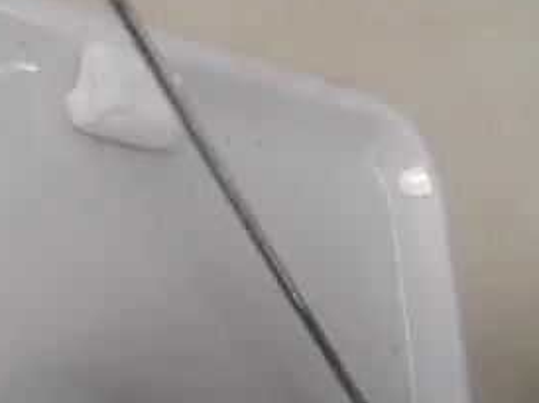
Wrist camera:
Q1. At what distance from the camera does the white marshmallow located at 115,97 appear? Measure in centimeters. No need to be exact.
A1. around 23 cm

